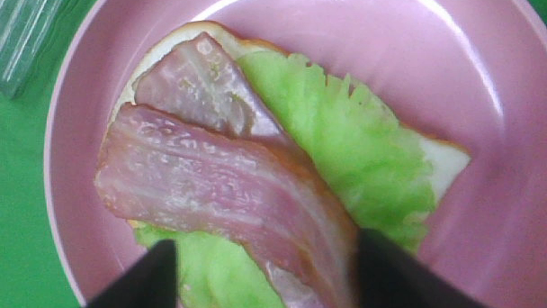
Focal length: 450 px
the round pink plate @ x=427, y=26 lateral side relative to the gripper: right
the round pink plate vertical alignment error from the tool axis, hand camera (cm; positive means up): 5.4
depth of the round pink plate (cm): 17.6
